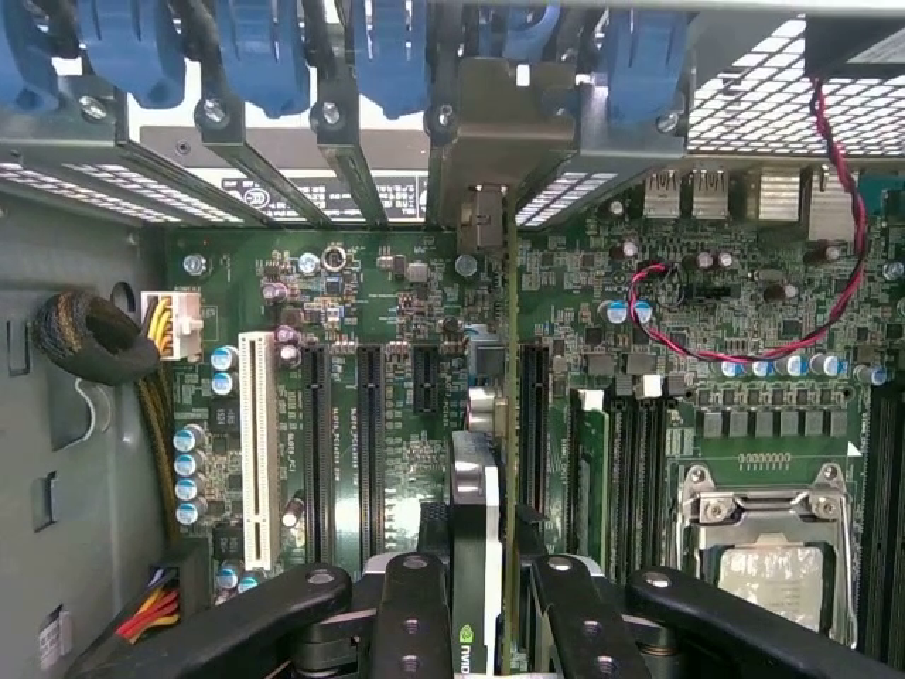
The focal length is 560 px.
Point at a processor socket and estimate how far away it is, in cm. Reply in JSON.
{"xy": [771, 545], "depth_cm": 21.9}
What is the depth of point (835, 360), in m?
0.22
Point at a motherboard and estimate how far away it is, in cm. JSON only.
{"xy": [721, 470], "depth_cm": 22.1}
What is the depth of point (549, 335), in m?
0.21
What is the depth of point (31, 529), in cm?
14.5
